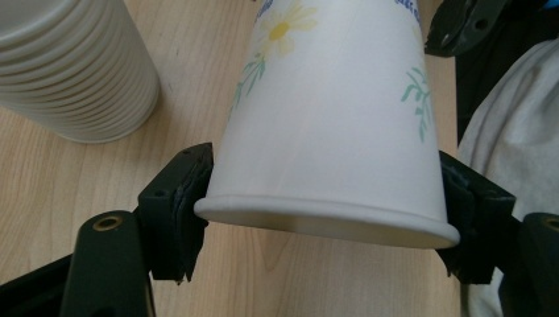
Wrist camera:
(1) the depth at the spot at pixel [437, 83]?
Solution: I'd estimate 8.6in.
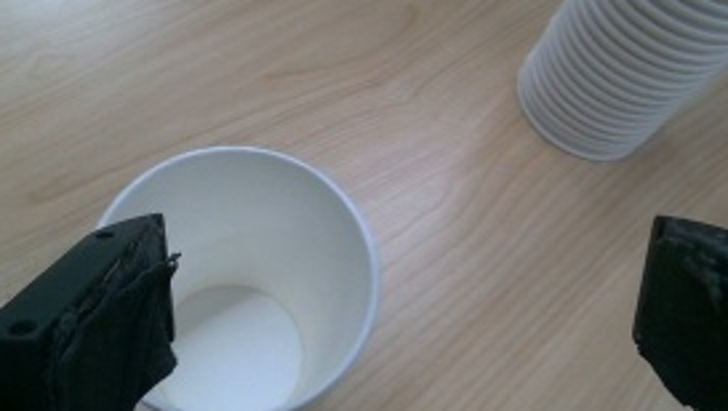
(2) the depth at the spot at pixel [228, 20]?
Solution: I'd estimate 11.3in.
